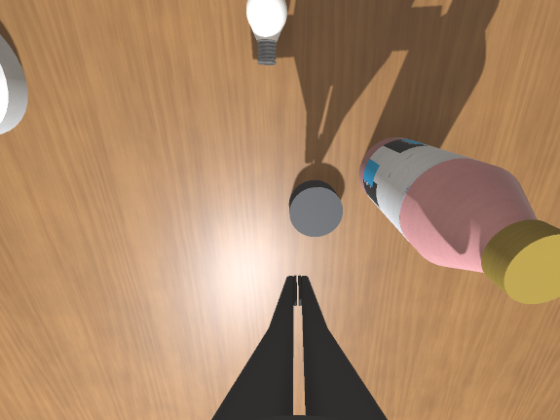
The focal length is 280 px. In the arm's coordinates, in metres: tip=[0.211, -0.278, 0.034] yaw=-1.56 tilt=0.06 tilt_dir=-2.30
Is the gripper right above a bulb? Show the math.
Bulb: at (266, 21)
Where the gripper would land: (293, 225)
Gap right in the image ≈ -0.015 m
Gap up in the image ≈ 0.155 m
Image right, in the arm's axes = (cos(yaw), sin(yaw)) = (cos(-1.56), sin(-1.56)) = (0.011, -1.000)
Image up, in the arm's axes = (-sin(yaw), cos(yaw)) = (1.000, 0.011)
Move = gap right · image right + gap up · image up = -0.015 · (0.011, -1.000) + 0.155 · (1.000, 0.011) = (0.155, 0.017) m
Target = tip + move = (0.211, -0.278) + (0.155, 0.017) = (0.366, -0.261) m
Length of the move = √(0.155² + 0.017²) = 0.156 m
Lined up (within 0.02 m)? 0.156 ≥ 0.02, so no
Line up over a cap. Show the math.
Cap: at (315, 209)
Where the gripper would land: (293, 225)
Gap right in the image ≈ 0.018 m
Gap up in the image ≈ 0.024 m
Image right, in the arm's axes = (cos(yaw), sin(yaw)) = (cos(-1.56), sin(-1.56)) = (0.011, -1.000)
Image up, in the arm's axes = (-sin(yaw), cos(yaw)) = (1.000, 0.011)
Move = gap right · image right + gap up · image up = 0.018 · (0.011, -1.000) + 0.024 · (1.000, 0.011) = (0.024, -0.018) m
Target = tip + move = (0.211, -0.278) + (0.024, -0.018) = (0.235, -0.296) m
Length of the move = √(0.024² + (-0.018)²) = 0.030 m
Lined up before the move (within 0.02 m)? 0.030 ≥ 0.02, so no
